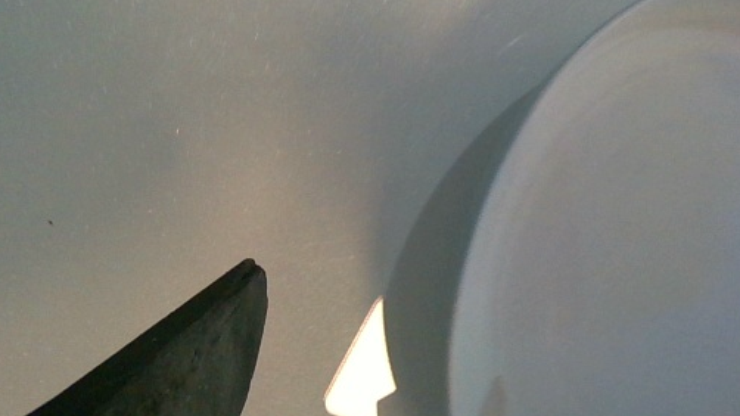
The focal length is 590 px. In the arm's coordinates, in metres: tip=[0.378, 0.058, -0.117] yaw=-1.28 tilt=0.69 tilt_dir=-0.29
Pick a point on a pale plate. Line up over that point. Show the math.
Pale plate: at (690, 272)
Where the gripper would land: (393, 249)
Offset right in the image ~ 0.096 m
Offset up in the image ~ -0.009 m
Image right, in the arm's axes = (cos(yaw), sin(yaw)) = (cos(-1.28), sin(-1.28)) = (0.287, -0.958)
Image up, in the arm's axes = (-sin(yaw), cos(yaw)) = (0.958, 0.287)
Move = offset right * image right + offset up * image up = 0.096 * (0.287, -0.958) + (-0.009) * (0.958, 0.287) = (0.019, -0.095) m
Goal = tip + move = (0.378, 0.058) + (0.019, -0.095) = (0.397, -0.037) m
Distance to move = sqrt(0.019**2 + (-0.095)**2) = 0.097 m
Already lined up (within 0.02 m)? 0.097 >= 0.02, so no
